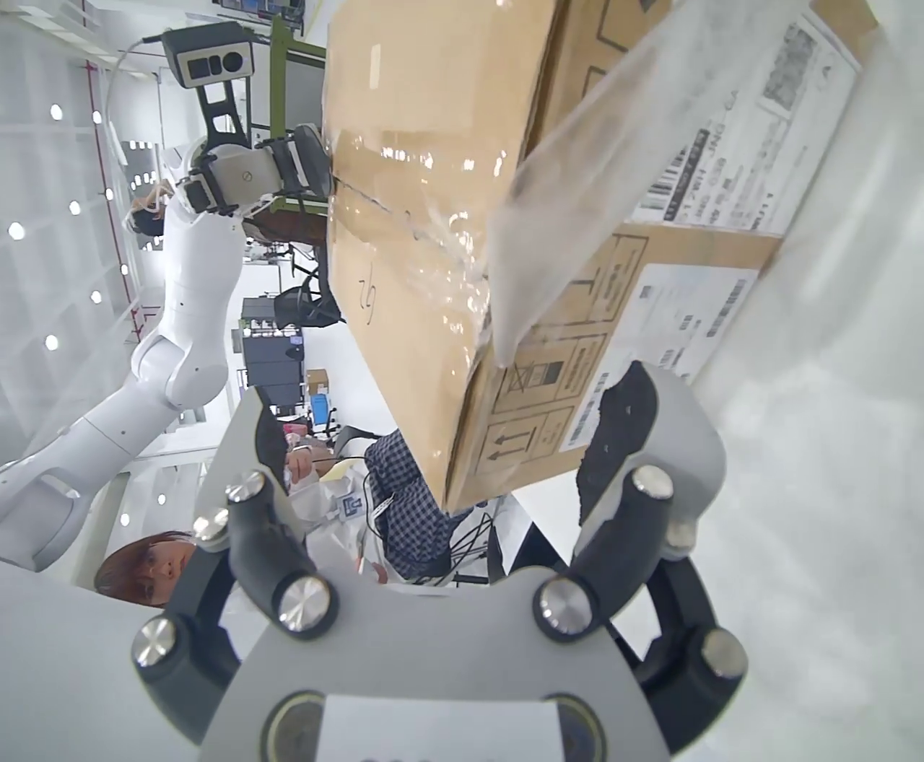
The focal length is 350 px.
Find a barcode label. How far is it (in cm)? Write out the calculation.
Pixel: (739, 286)
Edges: (710, 338), (744, 279)
Size in pixels = √((744 − 710)² + (338 − 279)²) = 68 px
True size ≈ 3.3 cm
Depth = focal length × true size / size in pixels = 350 × 3.3 / 68 = 17.0 cm
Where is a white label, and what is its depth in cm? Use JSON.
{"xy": [746, 173], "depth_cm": 12.4}
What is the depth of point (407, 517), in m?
0.88
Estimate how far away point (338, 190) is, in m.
0.30
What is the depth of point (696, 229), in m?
0.13
